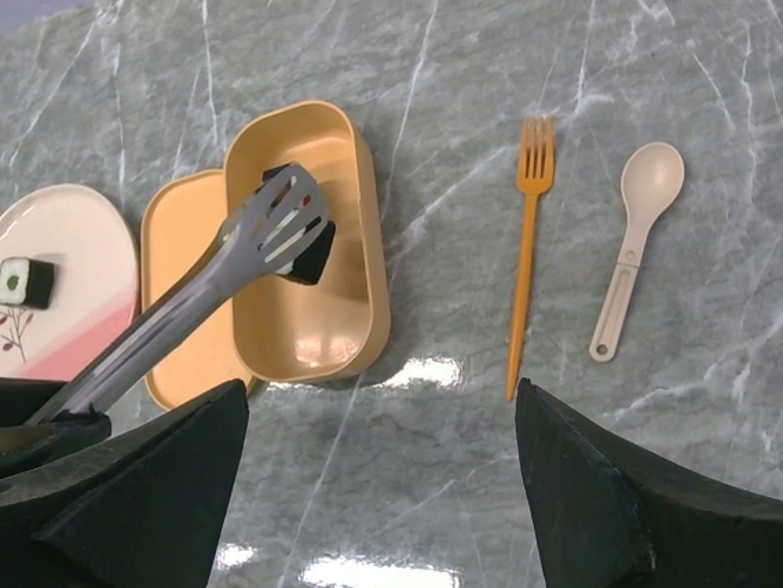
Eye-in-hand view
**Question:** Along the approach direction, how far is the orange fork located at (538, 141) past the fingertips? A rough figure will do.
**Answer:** approximately 24 centimetres

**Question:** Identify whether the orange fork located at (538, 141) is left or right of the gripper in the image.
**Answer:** right

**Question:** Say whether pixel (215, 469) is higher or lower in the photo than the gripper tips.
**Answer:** lower

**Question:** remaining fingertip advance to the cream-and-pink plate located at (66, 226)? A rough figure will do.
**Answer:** approximately 29 centimetres

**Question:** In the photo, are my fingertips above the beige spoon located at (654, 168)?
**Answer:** no

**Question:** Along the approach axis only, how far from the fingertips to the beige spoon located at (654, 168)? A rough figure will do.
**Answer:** approximately 20 centimetres

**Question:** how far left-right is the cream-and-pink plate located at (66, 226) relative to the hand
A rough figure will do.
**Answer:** left by 29 centimetres

